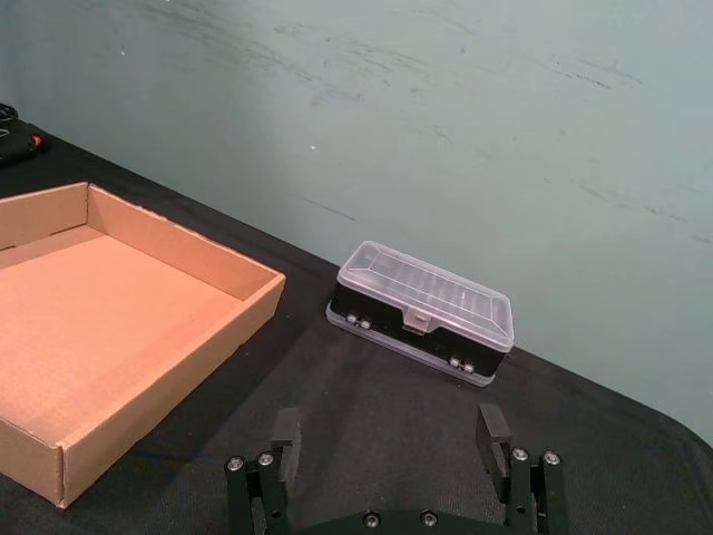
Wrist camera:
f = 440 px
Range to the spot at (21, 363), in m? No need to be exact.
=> Depth: 0.25 m.
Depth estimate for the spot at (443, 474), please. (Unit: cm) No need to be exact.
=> It's 28 cm away.
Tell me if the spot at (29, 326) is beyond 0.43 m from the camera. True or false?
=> False.
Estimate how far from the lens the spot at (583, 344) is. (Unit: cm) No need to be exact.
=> About 70 cm from the camera.
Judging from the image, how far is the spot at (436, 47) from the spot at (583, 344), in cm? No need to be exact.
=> I get 51 cm.
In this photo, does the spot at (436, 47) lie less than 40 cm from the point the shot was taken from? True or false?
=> False.
